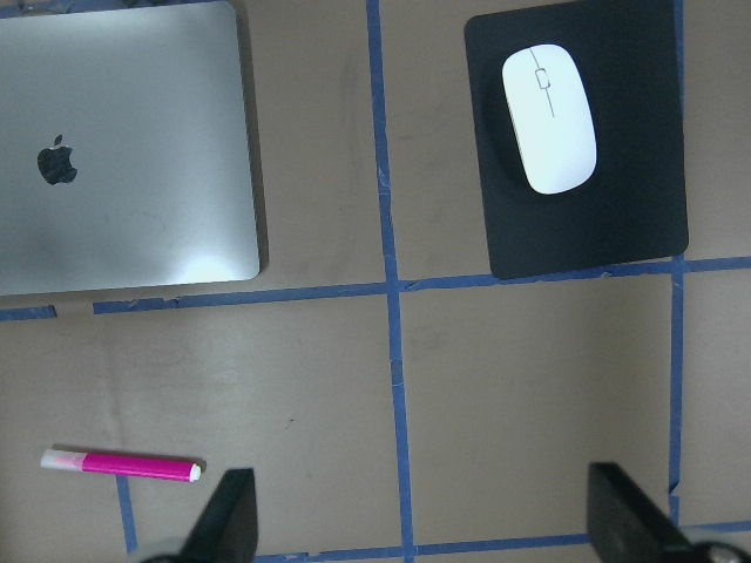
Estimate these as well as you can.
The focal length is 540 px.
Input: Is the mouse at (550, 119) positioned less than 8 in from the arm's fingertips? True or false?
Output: False
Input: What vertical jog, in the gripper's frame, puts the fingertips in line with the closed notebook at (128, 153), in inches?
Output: 5.3 in up
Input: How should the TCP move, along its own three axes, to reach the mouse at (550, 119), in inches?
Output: 4.6 in right; 6.2 in up; 10.3 in forward
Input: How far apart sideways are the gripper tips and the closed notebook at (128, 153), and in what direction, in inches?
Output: 8.3 in left
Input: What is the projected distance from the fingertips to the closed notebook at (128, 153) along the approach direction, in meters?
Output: 0.284 m
